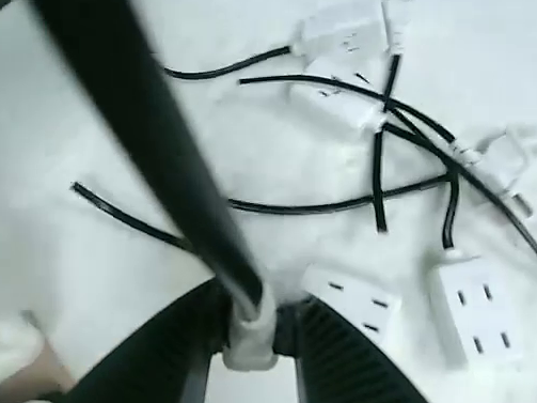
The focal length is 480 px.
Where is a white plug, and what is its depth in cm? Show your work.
Pixel: (367, 305)
Opposite edges: (307, 270), (388, 320)
Span in the image = sqrt((388 - 307)^2 + (320 - 270)^2) = 95 px
Actual span ≈ 4.8 cm
Distance from the camera = focal length * actual span / span in the image = 480 * 4.8 / 95 = 24.3 cm
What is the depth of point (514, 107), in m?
0.289
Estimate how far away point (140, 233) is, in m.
0.280
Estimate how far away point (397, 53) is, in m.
0.317
